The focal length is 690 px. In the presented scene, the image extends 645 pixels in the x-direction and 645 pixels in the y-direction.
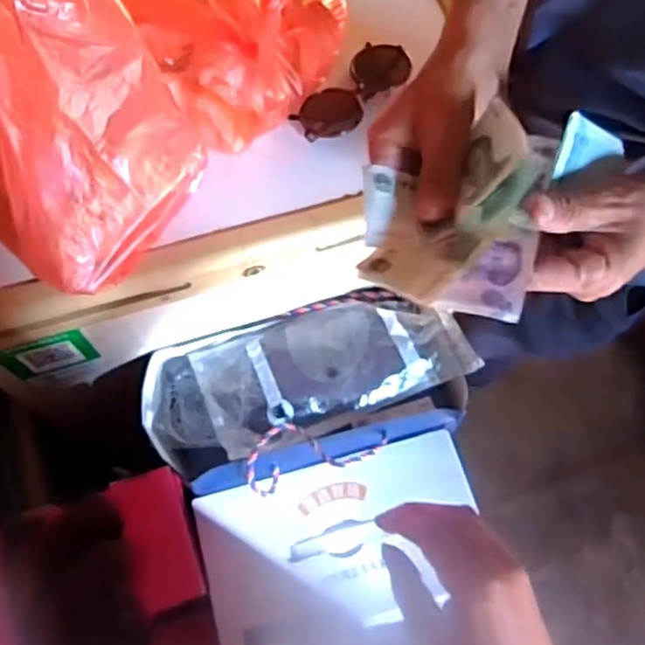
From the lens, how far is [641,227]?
42.5 cm

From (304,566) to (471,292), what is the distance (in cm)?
40.5

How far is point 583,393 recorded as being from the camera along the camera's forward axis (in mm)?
1562

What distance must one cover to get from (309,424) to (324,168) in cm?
27.4

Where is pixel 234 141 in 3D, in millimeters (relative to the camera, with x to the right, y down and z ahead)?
(-72, -148, 561)

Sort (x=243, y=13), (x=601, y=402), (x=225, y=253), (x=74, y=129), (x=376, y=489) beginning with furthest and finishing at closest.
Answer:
(x=601, y=402) → (x=376, y=489) → (x=225, y=253) → (x=243, y=13) → (x=74, y=129)

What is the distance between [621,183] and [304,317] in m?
0.394

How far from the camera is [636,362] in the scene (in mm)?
1533

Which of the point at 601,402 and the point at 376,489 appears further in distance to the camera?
the point at 601,402

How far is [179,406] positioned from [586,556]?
3.730ft

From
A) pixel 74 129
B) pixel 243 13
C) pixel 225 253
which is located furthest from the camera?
pixel 225 253

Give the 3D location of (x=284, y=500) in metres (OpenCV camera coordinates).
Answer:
(-0.040, 0.187, 0.720)

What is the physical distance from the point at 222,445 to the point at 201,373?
3.19 inches

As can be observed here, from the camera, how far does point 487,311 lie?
0.413 metres

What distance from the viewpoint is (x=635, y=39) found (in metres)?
0.509

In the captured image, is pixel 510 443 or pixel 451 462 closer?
pixel 451 462

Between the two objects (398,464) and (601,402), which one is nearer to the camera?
(398,464)

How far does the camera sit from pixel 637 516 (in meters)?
1.537

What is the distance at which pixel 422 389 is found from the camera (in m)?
0.739

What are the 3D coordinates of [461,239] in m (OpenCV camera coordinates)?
(0.087, -0.052, 0.430)

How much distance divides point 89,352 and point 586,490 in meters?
1.264

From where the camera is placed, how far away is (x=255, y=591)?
0.692 m

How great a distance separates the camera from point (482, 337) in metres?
0.959
